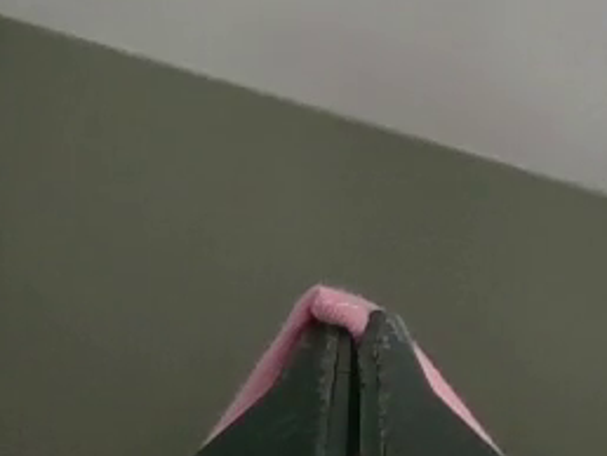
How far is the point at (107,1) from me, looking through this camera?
0.543 meters.

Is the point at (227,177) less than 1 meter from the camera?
Yes.

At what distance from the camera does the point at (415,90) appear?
0.607 meters.

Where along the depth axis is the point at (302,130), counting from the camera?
0.630 meters.

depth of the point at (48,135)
0.556 meters.

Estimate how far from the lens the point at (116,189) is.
0.563 meters.

